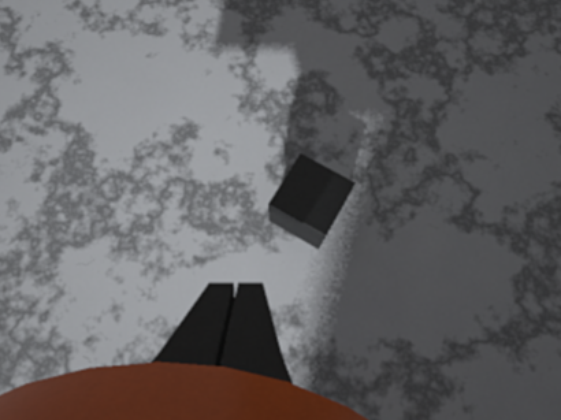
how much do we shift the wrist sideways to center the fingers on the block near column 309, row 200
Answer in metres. right by 0.024 m
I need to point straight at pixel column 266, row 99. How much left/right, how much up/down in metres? right by 0.007 m, up by 0.059 m
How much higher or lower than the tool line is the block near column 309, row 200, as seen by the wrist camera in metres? up by 0.022 m
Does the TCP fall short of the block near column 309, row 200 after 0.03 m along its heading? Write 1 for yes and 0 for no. 1
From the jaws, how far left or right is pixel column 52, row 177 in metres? left by 0.085 m
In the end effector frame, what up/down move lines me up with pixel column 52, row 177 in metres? up by 0.026 m
